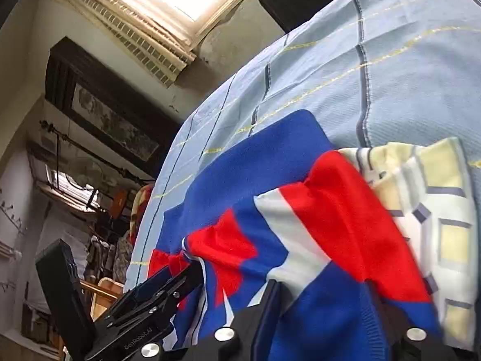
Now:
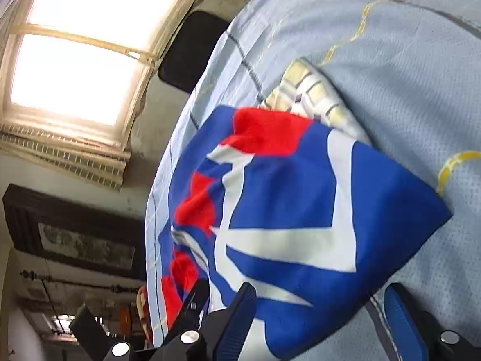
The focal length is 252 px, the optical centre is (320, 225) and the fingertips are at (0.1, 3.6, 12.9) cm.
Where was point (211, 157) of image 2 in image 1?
[259, 206]
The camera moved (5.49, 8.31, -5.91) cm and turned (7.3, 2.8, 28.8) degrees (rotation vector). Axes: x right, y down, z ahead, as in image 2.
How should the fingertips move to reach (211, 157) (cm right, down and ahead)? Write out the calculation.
Same point in image 1: (259, 206)
Lens distortion: noticeable, but triangulation still works here
Corrected for the turn = (259, 206) rotated by (-7.3, -2.8, -28.8) degrees = (252, 272)
Shift in y = 272 − 157 = 115 px
Pixels from centre = 272 − 225 = 47 px
Depth = (focal length × move down − pixels from centre × move ahead) / shift = (252 × 8.31 − 47 × (-5.91)) / 115 = (2094.12 − (-277.77)) / 115 = 2371.89 / 115 = 20.6 cm
Right of the camera ≈ -9.8 cm
Down from the camera ≈ -6.1 cm
Offset = (right, down, depth) − fingertips = (-9.8, -6.1, 20.6) − (0.1, 3.6, 12.9) = (-9.9, -9.7, 7.7) cm
If I closed now, would that point be between the fingertips? no
